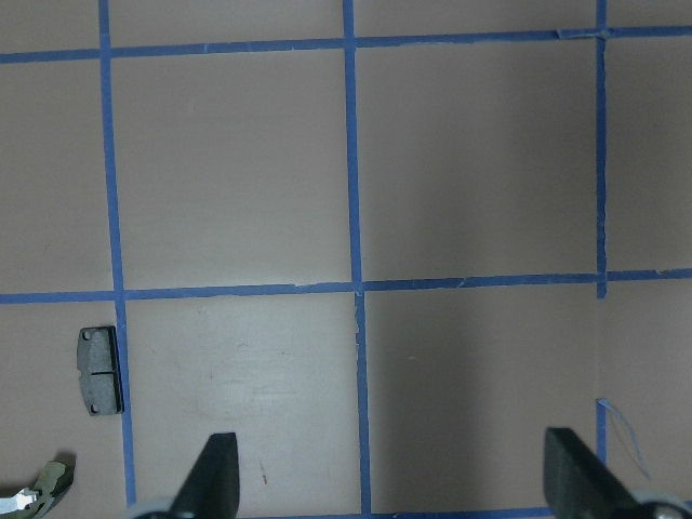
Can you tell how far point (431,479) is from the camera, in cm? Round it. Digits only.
51

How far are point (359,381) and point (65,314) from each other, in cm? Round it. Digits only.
31

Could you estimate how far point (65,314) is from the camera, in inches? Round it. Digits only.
20

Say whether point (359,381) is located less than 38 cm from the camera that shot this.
nope

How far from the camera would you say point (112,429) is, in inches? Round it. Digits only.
20

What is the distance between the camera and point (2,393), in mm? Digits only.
512

